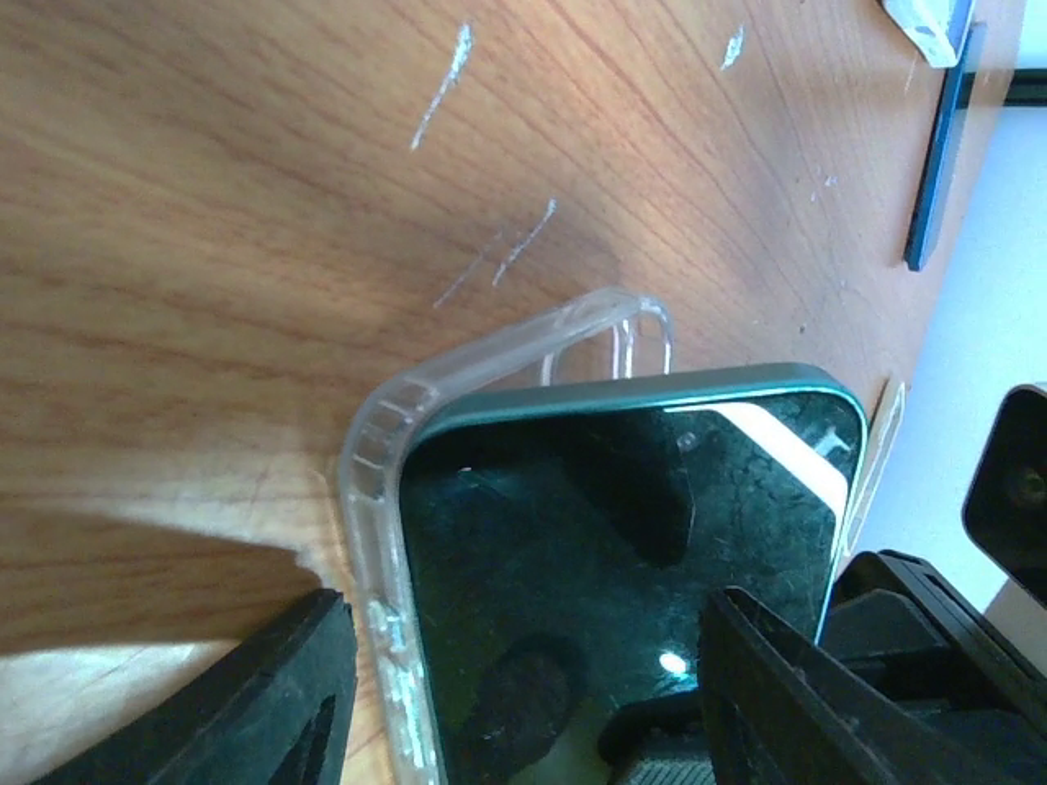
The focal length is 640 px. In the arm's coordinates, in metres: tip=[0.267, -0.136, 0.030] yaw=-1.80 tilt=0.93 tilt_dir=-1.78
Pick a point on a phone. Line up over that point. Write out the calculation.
Phone: at (576, 515)
Where the gripper would land: (500, 613)
Error right in the picture ≈ 0.010 m
Error up in the picture ≈ 0.016 m
Picture right, in the arm's axes = (cos(yaw), sin(yaw)) = (cos(-1.80), sin(-1.80)) = (-0.227, -0.974)
Picture up, in the arm's axes = (-sin(yaw), cos(yaw)) = (0.974, -0.227)
Move = error right · picture right + error up · picture up = 0.010 · (-0.227, -0.974) + 0.016 · (0.974, -0.227) = (0.013, -0.013) m
Goal = tip + move = (0.267, -0.136) + (0.013, -0.013) = (0.280, -0.149) m
Length of the move = √(0.013² + (-0.013)²) = 0.018 m
Already lined up (within 0.02 m)? 0.018 < 0.02, so yes
